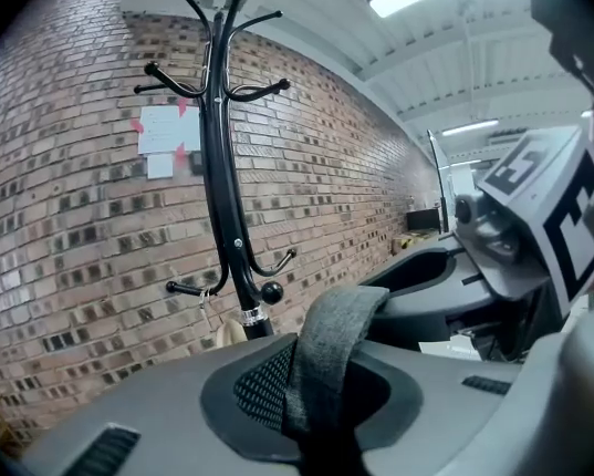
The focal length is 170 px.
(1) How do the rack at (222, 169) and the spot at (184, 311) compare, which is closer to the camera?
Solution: rack at (222, 169)
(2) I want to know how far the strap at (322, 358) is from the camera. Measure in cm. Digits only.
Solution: 7.9
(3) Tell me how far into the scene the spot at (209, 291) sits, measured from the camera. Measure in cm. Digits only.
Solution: 25.1
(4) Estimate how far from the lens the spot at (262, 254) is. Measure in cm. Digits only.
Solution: 69.4
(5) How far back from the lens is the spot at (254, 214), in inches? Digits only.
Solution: 26.9
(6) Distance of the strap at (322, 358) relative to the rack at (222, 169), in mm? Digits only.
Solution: 271
